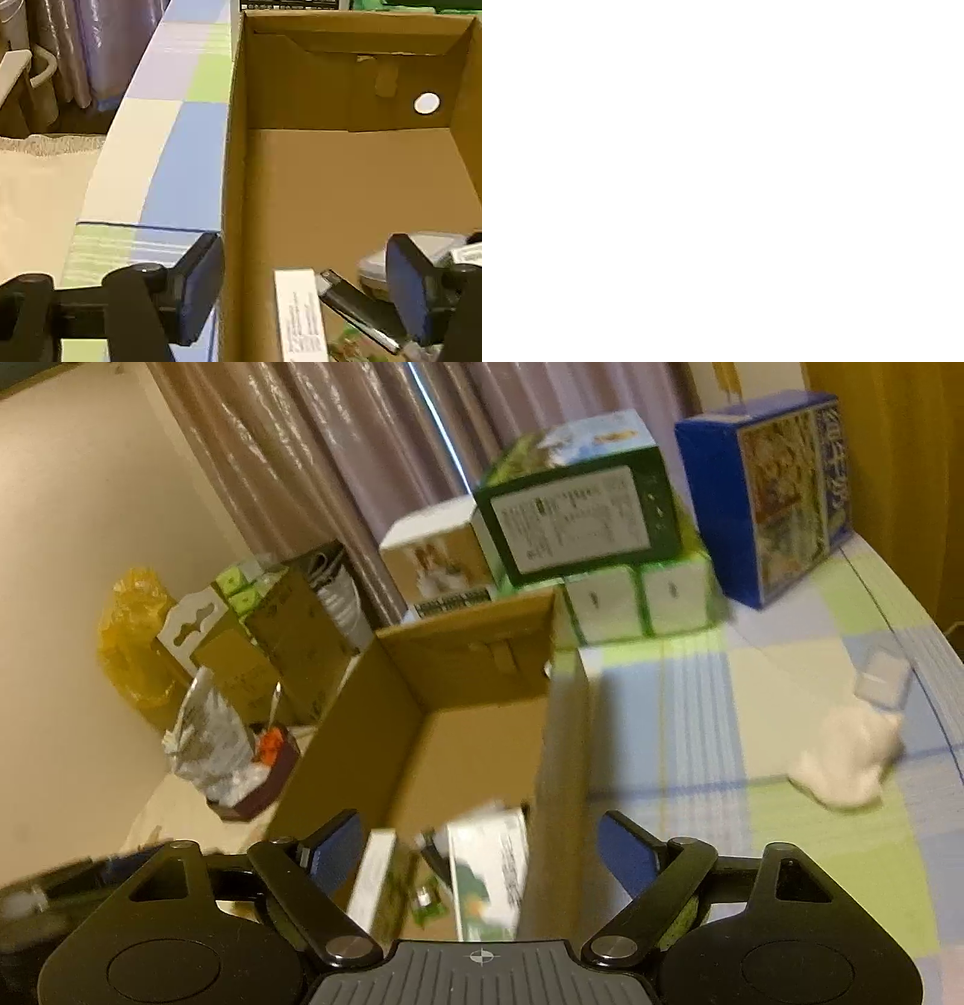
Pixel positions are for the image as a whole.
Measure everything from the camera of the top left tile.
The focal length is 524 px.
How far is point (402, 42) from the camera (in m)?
0.460
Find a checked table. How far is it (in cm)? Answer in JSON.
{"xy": [175, 149], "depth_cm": 48.9}
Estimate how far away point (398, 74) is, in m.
0.482
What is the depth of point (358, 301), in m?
0.354
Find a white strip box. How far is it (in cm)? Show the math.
Pixel: (300, 324)
Edge pixels: (278, 331), (324, 326)
Size in the image = √((324 − 278)² + (331 − 326)²) = 46 px
Real size ≈ 2.8 cm
Distance from the camera = focal length × real size / size in the image = 524 × 2.8 / 46 = 31.9 cm
